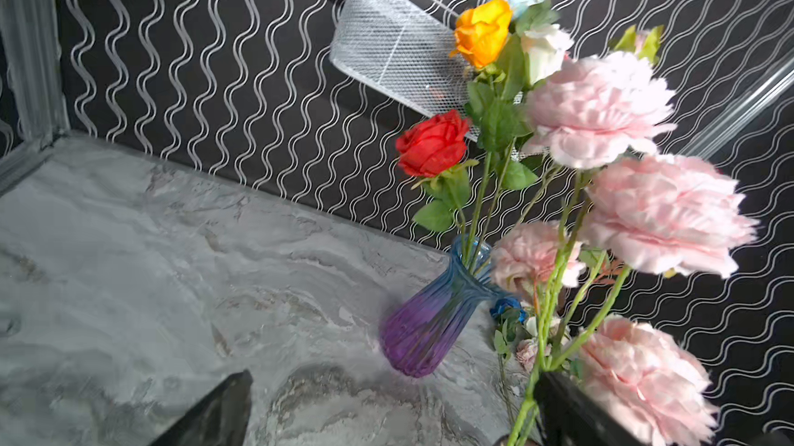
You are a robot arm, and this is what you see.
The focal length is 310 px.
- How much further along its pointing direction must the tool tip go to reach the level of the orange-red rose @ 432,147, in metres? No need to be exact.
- 0.24 metres
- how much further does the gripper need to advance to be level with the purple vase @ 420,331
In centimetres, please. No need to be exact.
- 28 centimetres
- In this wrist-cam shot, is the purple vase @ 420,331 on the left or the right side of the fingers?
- Right
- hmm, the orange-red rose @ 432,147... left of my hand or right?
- Right
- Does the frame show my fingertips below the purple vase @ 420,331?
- Yes
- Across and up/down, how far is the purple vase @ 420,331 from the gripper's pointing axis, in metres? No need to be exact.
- Right: 0.03 metres, then down: 0.25 metres
